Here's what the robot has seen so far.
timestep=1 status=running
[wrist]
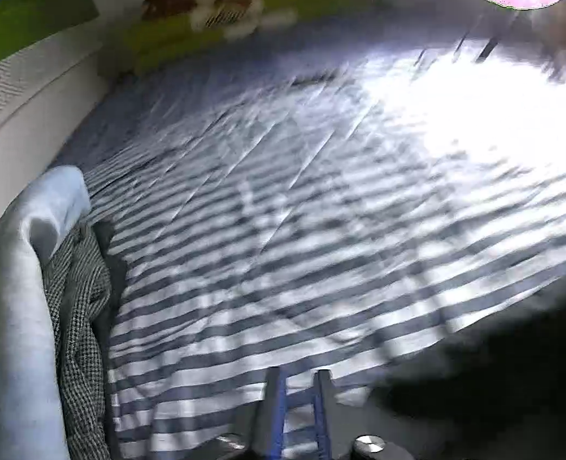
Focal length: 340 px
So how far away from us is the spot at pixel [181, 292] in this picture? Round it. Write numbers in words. Twenty-eight centimetres
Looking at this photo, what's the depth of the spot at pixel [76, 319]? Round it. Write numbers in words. Seventeen centimetres
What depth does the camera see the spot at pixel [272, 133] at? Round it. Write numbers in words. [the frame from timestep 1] Forty-three centimetres
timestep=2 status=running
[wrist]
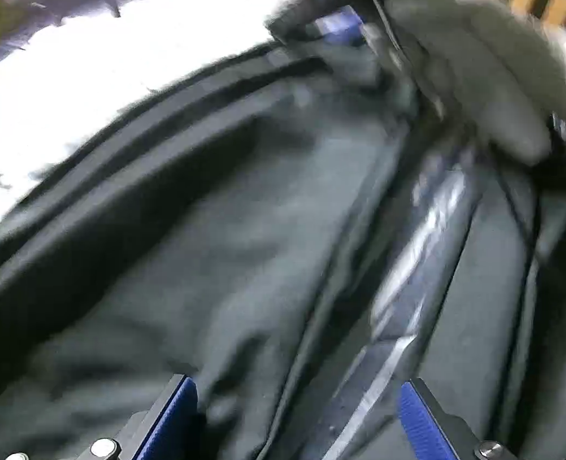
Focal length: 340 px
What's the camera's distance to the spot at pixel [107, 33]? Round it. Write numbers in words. Forty-three centimetres
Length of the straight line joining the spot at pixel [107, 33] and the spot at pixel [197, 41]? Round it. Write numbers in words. Twenty-one centimetres
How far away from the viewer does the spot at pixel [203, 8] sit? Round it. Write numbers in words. Forty-seven centimetres
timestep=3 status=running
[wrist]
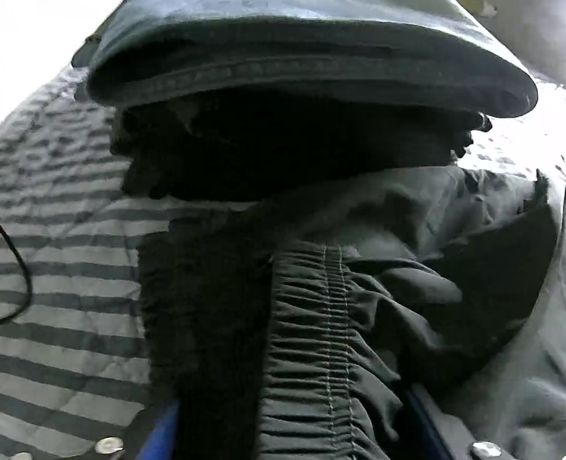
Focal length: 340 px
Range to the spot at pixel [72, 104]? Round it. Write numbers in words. Thirty-six centimetres
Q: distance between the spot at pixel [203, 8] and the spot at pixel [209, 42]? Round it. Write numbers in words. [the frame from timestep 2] Twenty centimetres
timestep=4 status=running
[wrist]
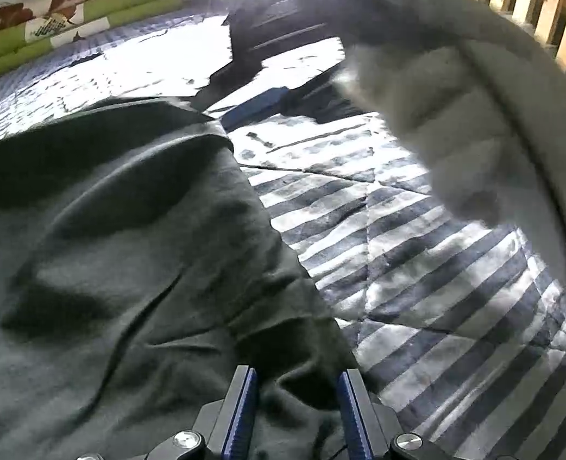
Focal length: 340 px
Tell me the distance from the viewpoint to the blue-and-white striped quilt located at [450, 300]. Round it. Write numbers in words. Fourteen centimetres
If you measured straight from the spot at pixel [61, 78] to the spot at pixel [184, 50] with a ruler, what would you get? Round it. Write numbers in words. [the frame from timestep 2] Seventeen centimetres
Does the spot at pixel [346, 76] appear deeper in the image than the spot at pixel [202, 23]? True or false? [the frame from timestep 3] True
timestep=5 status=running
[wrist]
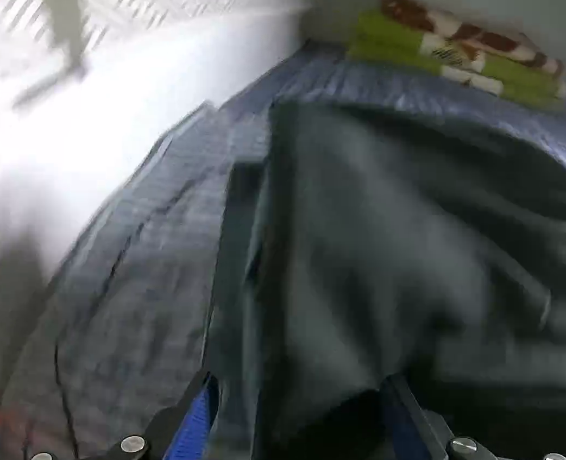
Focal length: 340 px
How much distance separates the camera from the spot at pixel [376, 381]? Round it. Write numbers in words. Ten centimetres
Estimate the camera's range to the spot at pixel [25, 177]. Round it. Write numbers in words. Twenty-eight centimetres
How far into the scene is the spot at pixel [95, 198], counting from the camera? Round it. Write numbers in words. Forty-two centimetres
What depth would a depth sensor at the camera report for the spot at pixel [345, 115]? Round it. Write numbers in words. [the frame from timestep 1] Forty-one centimetres
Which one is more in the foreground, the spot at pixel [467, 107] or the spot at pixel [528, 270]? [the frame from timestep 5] The spot at pixel [528, 270]
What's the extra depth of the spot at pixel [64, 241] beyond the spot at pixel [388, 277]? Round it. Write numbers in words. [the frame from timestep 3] Seven centimetres
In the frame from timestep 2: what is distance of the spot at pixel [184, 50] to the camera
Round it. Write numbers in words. Thirty-five centimetres
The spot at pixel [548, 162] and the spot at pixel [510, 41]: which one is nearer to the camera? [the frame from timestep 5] The spot at pixel [548, 162]
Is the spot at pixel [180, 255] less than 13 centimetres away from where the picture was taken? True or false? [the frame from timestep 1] False
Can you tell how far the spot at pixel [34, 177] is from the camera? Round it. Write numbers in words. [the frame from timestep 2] Twenty-two centimetres
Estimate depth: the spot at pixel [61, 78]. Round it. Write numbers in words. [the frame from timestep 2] Thirty-four centimetres
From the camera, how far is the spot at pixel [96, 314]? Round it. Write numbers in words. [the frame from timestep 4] Thirteen centimetres
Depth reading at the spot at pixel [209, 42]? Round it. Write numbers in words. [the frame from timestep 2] Thirty-six centimetres
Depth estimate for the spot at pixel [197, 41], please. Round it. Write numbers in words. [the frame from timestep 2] Thirty-seven centimetres
